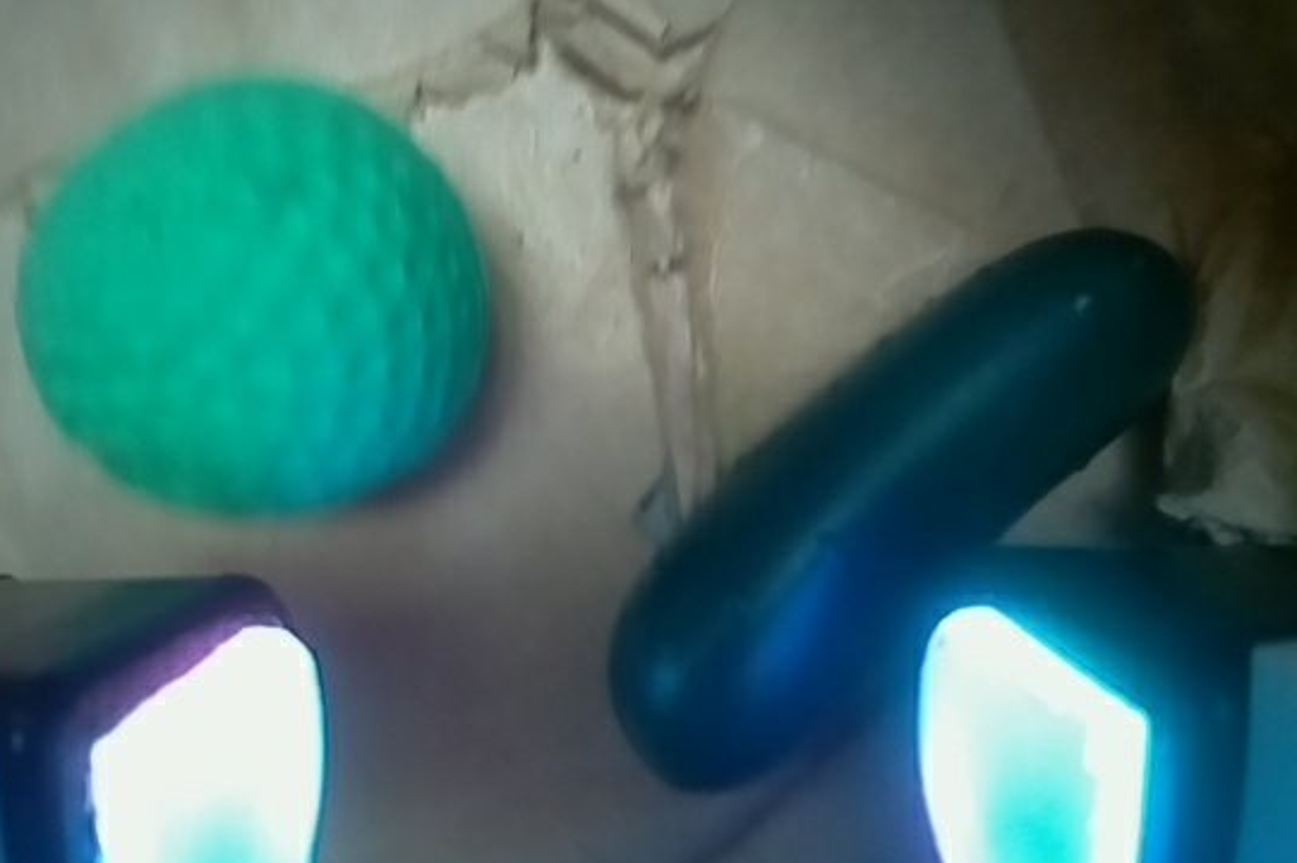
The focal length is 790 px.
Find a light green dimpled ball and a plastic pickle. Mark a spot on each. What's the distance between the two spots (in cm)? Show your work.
Light green dimpled ball: pixel (255, 296), depth ≈ 5.9 cm
Plastic pickle: pixel (893, 509), depth ≈ 7.1 cm
Gap across the image ≈ 5.6 cm
Depth gap = 7.1 − 5.9 = 1.2 cm
Distance = √(gap across the image² + depth gap²) = √(5.6² + 1.2²) = 5.7 cm
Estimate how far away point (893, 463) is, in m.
0.072
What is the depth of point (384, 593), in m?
0.091
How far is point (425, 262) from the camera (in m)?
0.066
